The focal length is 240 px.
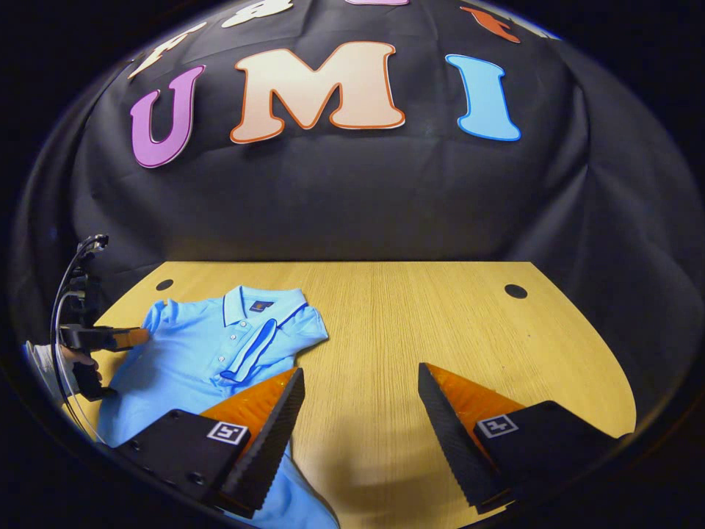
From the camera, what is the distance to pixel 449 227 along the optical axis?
49.6 centimetres

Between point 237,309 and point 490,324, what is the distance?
44.5 centimetres

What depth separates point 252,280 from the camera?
1.622 feet

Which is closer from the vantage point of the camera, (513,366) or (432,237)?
(513,366)

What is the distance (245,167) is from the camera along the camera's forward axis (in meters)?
0.420

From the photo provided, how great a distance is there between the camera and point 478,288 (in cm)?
43.3

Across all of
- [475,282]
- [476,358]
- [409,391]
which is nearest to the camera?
[409,391]

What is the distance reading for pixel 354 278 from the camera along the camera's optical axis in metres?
0.492

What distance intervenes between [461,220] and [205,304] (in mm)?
583

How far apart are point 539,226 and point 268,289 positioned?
721mm

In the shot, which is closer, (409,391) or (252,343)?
(409,391)

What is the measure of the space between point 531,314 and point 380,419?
1.133 feet

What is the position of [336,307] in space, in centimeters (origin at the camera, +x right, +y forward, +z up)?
(-2.8, 40.9, -8.6)

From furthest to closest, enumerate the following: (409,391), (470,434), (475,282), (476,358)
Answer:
1. (475,282)
2. (476,358)
3. (409,391)
4. (470,434)

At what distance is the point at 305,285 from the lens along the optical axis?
47.6 centimetres

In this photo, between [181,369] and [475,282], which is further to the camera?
[475,282]

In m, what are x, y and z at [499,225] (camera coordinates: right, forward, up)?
(0.361, 0.491, 0.111)

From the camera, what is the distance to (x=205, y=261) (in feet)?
1.863

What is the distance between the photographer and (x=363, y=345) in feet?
1.058

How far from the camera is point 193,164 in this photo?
0.398 meters

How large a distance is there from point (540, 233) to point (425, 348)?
53.2 cm

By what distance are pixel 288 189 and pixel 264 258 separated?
0.207 metres

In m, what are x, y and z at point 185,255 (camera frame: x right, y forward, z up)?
(-0.475, 0.545, 0.033)
